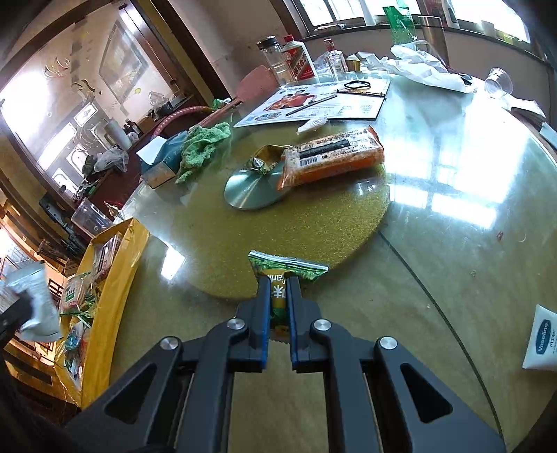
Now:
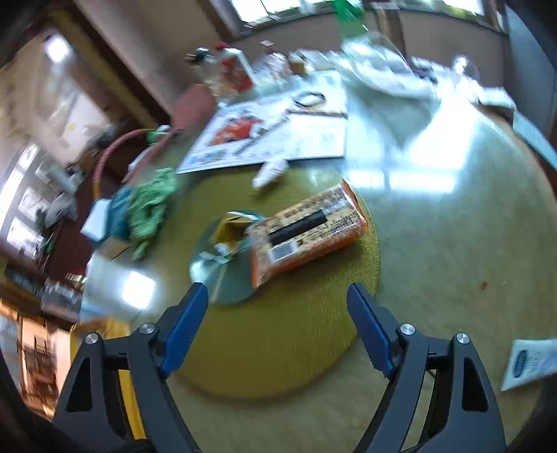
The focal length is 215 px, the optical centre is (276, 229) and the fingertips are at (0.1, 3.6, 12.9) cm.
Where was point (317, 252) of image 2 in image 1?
[337, 166]
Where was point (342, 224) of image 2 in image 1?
[362, 148]
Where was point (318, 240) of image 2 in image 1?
[340, 155]
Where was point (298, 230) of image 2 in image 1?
[324, 150]
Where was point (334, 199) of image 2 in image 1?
[359, 134]
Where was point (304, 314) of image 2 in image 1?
[317, 217]
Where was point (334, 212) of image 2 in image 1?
[357, 140]
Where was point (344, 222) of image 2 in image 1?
[364, 146]
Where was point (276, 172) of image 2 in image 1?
[317, 123]
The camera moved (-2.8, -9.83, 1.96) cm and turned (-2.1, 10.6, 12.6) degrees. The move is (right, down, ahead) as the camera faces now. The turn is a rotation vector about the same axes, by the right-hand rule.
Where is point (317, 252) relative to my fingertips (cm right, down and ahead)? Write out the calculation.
Match in image 1: (337, 166)
Lens distortion: small
With the camera's turn undone = (337, 166) rotated by (2.1, -10.6, -12.6) degrees = (281, 152)
Disparity in y = 152 - 252 = -100 px
Pixels from centre = 152 - 229 = -77 px
Depth = (focal length × move down - pixels from centre × move ahead) / disparity = (215 × (-9.83) - (-77) × 1.96) / (-100) = (-2113.45 - (-150.92)) / (-100) = -1962.53 / (-100) = 19.6 cm
Right of the camera = (x - centre x) × depth / focal length = (317 - 276) × 19.6 / 215 = 3.7 cm
Down from the camera = (y - centre y) × depth / focal length = (252 - 229) × 19.6 / 215 = 2.1 cm
From the fingertips = (right, down, depth) - fingertips = (3.7, 2.1, 19.6) - (0.1, 3.6, 12.9) = (3.6, -1.5, 6.7) cm
Between the fingers? no
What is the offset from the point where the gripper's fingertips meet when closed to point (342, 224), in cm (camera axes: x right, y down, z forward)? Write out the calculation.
Match in image 1: (362, 148)
Lens distortion: too large to triangulate
Depth by eye ≈ 18.1 cm
Right of the camera = (x - centre x) × depth / focal length = (342 - 276) × 18.1 / 215 = 5.6 cm
Down from the camera = (y - centre y) × depth / focal length = (224 - 229) × 18.1 / 215 = -0.4 cm
From the fingertips = (right, down, depth) - fingertips = (5.6, -0.4, 18.1) - (0.1, 3.6, 12.9) = (5.5, -4.0, 5.2) cm
Between the fingers? no
